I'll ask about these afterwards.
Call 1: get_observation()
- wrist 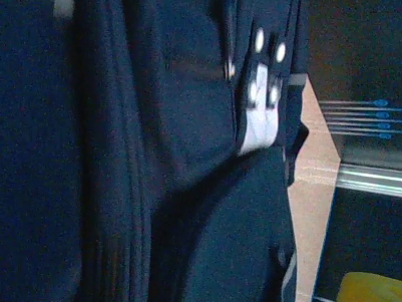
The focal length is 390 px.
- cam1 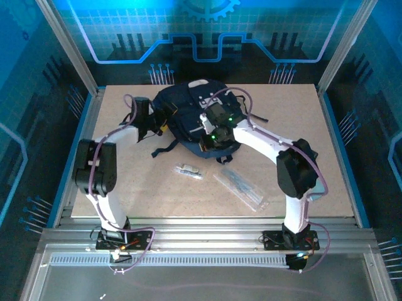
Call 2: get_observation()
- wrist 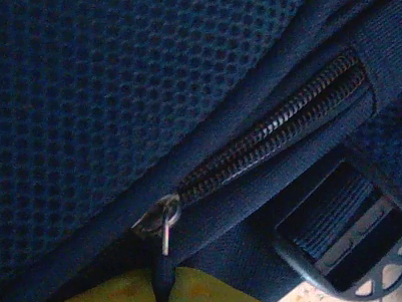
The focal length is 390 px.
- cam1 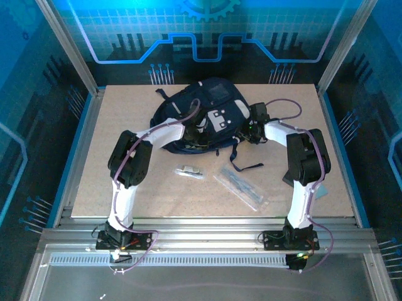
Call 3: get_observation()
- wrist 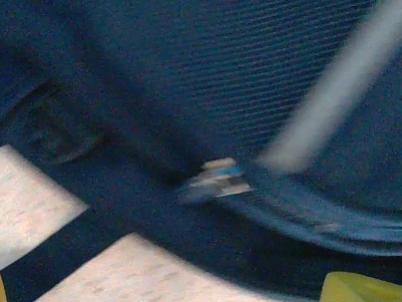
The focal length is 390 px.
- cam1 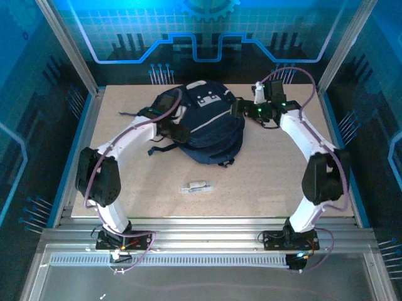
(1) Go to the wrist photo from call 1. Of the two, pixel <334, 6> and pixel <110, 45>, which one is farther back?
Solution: pixel <334, 6>
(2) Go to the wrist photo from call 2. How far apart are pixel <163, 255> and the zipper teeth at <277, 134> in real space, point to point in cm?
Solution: 3.7 centimeters
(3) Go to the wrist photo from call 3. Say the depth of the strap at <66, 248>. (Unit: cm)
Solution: 21.1 centimeters
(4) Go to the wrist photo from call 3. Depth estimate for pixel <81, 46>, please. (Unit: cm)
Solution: 14.2 centimeters
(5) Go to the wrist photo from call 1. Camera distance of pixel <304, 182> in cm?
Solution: 61.3 centimeters
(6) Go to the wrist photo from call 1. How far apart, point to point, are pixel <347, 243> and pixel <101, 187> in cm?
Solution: 78.9 centimeters
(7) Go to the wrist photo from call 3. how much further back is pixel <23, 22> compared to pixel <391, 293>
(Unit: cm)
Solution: 6.2 centimeters
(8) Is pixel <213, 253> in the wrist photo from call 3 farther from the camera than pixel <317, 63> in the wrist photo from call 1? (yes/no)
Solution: no
